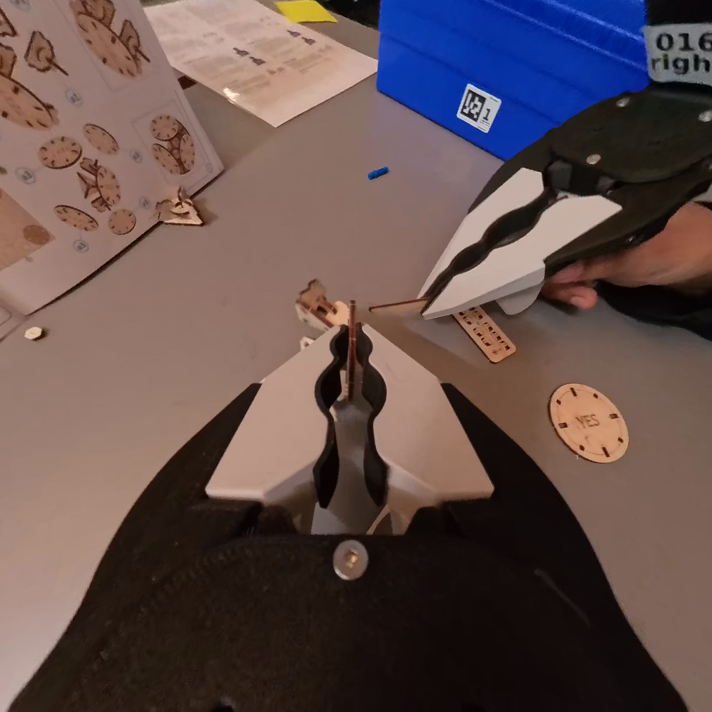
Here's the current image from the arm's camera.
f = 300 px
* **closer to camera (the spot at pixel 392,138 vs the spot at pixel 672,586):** the spot at pixel 672,586
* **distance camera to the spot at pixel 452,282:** 17cm
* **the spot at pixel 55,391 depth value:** 17cm
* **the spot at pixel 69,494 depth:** 15cm
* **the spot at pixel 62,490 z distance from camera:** 15cm
